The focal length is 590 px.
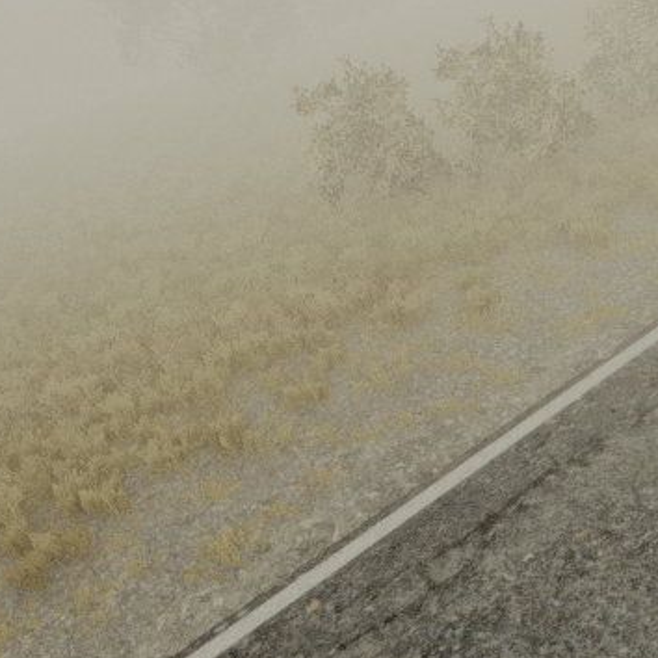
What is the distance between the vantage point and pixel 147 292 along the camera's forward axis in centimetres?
1132

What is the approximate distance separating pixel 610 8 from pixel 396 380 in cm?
1097

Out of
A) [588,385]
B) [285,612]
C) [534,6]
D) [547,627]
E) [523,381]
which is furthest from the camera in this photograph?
[534,6]

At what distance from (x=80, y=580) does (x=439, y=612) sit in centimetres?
349

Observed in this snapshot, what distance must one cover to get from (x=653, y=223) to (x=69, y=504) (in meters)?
9.11

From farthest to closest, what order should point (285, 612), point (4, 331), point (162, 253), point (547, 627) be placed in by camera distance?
point (162, 253) > point (4, 331) > point (285, 612) > point (547, 627)

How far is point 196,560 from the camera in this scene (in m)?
5.54

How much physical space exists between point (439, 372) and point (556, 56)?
1881 cm

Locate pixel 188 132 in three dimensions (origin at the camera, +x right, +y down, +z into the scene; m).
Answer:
(-6.20, -8.54, 26.13)

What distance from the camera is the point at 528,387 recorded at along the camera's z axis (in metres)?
6.68

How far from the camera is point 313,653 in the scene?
4299 millimetres

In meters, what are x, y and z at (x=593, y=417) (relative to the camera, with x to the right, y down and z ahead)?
(2.54, 0.86, 5.84)

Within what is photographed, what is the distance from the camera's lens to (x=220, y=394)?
25.8 feet

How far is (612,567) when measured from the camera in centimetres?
438

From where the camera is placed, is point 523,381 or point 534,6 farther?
point 534,6

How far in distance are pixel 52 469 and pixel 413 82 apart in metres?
20.5

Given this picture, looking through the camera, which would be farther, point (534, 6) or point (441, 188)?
point (534, 6)

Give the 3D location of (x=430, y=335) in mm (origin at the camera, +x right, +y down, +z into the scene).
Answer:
(1345, 103, 8077)

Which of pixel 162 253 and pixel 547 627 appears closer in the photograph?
pixel 547 627

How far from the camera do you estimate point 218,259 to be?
41.8ft

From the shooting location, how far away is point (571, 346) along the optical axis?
7.19 metres

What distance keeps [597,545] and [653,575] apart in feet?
1.35

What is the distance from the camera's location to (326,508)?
576 cm
